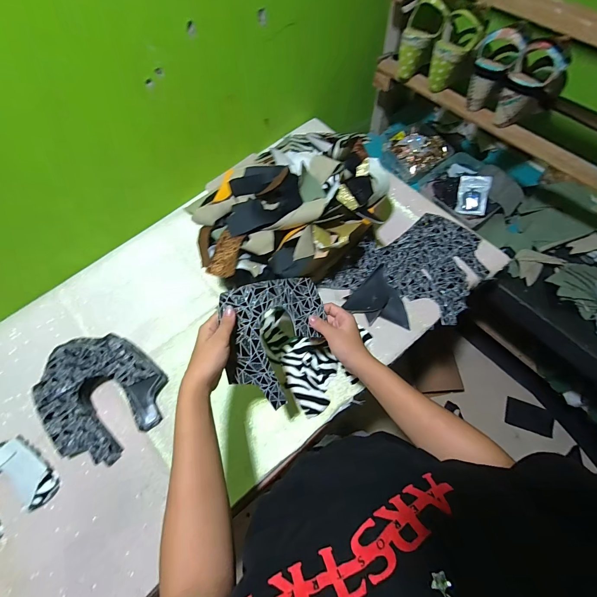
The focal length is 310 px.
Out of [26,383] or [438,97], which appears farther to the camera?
[438,97]

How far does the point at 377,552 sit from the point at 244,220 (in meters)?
0.490

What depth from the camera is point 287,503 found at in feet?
0.969

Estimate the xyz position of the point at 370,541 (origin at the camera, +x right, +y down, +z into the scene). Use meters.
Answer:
(0.046, 0.155, 0.198)

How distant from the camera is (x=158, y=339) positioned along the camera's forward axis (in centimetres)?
65.6

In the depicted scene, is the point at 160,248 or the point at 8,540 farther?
the point at 160,248

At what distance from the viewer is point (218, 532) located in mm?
325

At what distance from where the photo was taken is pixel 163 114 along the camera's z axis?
594 mm

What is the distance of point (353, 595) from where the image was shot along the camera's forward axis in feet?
0.572

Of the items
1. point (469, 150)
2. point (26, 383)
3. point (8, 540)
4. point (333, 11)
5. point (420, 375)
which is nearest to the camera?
point (8, 540)

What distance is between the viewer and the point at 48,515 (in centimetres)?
51.8

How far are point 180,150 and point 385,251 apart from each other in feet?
1.630

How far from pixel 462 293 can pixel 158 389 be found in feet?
2.042

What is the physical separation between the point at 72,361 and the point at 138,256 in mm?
287

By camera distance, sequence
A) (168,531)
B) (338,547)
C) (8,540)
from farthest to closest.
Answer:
(8,540) > (168,531) > (338,547)

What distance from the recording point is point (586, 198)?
0.802 metres

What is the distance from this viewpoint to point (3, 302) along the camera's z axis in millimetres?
689

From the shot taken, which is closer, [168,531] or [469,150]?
[168,531]

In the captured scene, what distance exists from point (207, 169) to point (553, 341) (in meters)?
0.950

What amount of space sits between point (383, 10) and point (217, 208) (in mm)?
647

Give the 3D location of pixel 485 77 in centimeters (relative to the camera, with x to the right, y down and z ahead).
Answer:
(36.9, -43.6, 61.2)

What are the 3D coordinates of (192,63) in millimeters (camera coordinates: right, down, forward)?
(-194, -429, 565)

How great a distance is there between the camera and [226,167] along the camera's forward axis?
0.769m
